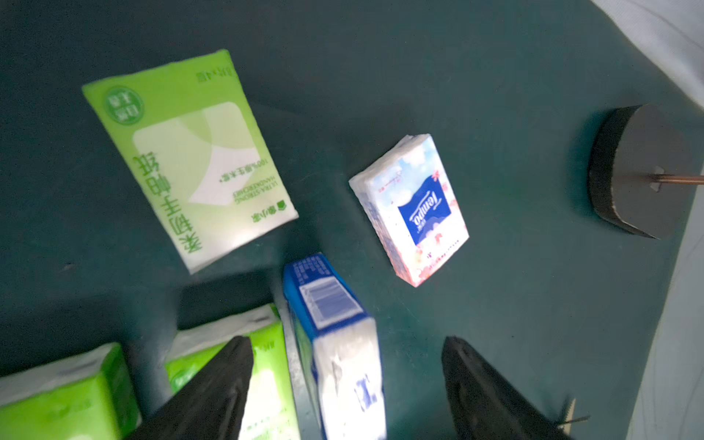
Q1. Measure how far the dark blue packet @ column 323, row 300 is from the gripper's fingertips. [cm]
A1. 2.1

